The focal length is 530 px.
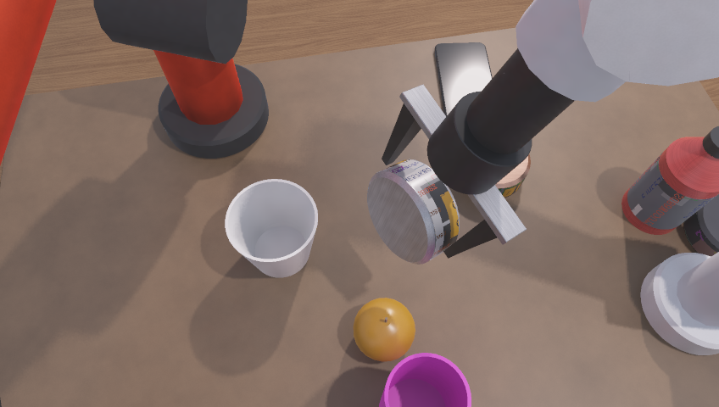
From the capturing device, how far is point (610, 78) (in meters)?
0.242

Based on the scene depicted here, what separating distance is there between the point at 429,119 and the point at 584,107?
41.2 cm

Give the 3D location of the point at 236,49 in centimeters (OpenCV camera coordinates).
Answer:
(-12.9, -16.0, 55.0)

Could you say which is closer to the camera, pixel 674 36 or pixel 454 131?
pixel 674 36

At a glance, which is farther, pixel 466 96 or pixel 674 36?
pixel 466 96

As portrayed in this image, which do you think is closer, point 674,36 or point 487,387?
point 674,36

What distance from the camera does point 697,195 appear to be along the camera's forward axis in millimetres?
526

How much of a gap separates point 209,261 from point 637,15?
49.4 cm

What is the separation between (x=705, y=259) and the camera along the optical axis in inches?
21.92

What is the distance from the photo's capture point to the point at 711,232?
57.1cm

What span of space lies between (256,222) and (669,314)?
0.435m

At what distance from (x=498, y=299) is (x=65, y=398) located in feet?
1.473

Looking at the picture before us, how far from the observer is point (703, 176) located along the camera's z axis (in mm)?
514

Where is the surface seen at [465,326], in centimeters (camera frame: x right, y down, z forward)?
(11.2, 12.9, 55.5)

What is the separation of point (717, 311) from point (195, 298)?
518mm

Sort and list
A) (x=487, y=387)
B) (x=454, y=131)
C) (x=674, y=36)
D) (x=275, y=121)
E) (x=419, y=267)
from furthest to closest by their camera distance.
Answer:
(x=275, y=121)
(x=419, y=267)
(x=487, y=387)
(x=454, y=131)
(x=674, y=36)

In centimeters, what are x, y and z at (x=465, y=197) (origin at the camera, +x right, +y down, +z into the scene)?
(12.6, -0.7, 62.8)

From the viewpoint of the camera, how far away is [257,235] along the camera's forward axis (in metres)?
0.590

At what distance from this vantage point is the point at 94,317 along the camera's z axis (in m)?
0.554

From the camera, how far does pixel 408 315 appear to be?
51.2 cm

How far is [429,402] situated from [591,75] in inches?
14.79

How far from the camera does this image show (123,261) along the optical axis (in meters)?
0.584

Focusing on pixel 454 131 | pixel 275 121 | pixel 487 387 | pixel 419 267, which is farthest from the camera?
pixel 275 121
